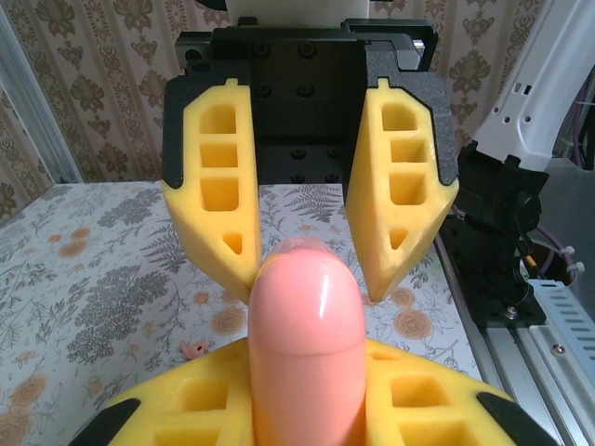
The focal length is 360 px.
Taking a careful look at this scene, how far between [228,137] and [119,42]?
0.67 metres

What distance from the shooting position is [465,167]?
0.38 m

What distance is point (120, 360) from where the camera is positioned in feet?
1.23

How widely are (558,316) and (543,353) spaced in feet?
0.20

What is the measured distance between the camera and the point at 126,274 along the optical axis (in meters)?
0.49

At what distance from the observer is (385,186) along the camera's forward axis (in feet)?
0.34

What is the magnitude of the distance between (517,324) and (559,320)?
47 mm

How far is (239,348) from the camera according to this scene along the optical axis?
0.08m

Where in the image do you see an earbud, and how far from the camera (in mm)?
(193, 349), 369 mm

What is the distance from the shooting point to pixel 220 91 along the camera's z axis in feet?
0.37

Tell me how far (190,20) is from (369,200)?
63.0cm

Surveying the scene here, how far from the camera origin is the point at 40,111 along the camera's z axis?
70.6cm

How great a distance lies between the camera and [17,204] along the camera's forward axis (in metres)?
0.69

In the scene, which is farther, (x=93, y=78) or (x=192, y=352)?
(x=93, y=78)

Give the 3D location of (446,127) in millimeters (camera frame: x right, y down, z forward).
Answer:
(45, -29, 111)

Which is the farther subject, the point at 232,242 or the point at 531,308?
the point at 531,308

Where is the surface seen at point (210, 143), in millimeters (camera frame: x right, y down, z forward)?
(-26, -23, 105)

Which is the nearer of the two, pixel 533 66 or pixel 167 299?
pixel 533 66
